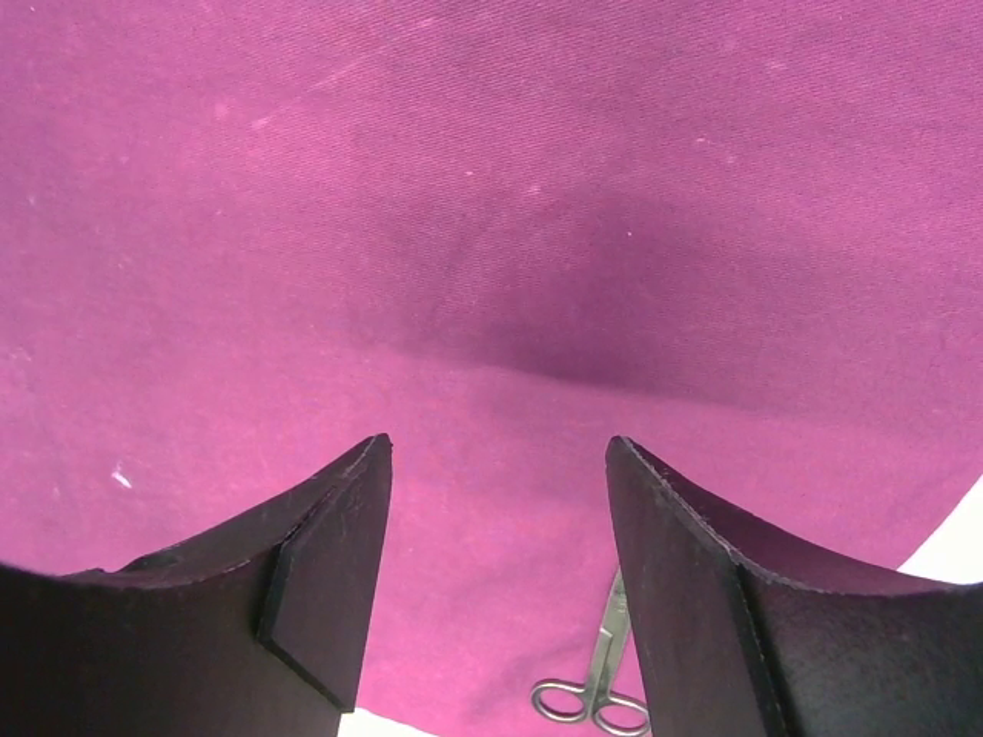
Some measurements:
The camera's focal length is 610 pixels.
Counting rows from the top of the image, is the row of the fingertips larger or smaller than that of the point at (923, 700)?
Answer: The row number is smaller for the fingertips.
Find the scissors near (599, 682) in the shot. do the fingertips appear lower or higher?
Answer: The fingertips are higher in the shot.
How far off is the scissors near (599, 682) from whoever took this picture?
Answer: The depth is 0.250 metres.
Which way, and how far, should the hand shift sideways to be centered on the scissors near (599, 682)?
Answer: My estimate is 0.041 metres to the right.
